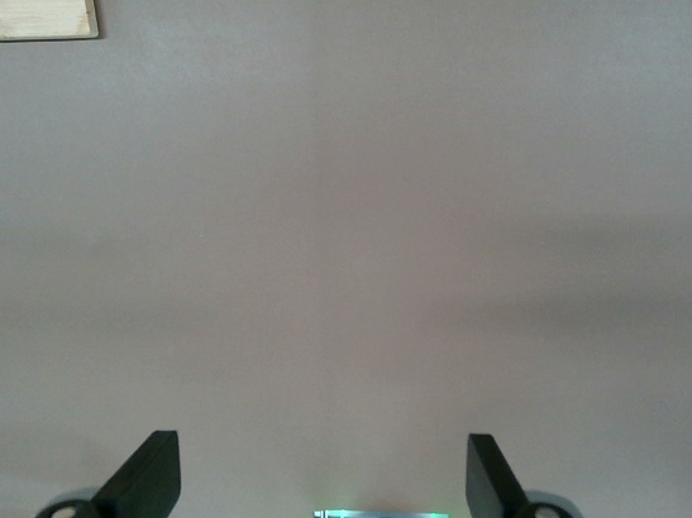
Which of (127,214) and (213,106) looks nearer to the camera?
(213,106)

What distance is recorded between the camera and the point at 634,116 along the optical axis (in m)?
0.52

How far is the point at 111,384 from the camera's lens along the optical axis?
0.67 m

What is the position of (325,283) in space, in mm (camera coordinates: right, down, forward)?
(-24, 30, 600)

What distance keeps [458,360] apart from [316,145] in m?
0.32

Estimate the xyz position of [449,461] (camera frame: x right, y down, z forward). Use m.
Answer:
(0.142, 0.279, 0.661)

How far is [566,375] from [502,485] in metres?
0.56

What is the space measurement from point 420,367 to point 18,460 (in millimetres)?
598

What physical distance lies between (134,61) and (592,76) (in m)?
0.49

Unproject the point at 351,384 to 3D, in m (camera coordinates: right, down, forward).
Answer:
(0.007, 0.165, 0.638)

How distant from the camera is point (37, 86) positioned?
559 mm

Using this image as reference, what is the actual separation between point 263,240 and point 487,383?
337 mm

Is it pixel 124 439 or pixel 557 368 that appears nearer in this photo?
pixel 557 368

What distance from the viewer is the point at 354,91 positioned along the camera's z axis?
0.53m

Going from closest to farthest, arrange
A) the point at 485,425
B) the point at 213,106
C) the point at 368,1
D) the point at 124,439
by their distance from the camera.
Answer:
the point at 368,1 → the point at 213,106 → the point at 485,425 → the point at 124,439

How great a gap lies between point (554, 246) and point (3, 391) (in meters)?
0.75

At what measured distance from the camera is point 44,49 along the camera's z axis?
1.796ft

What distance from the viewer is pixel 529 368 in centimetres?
61.2

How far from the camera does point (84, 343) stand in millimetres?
649

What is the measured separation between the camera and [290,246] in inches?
23.26

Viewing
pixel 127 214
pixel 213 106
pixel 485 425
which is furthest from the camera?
pixel 485 425

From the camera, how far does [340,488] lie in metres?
0.69

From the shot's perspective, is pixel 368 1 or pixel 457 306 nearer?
pixel 368 1
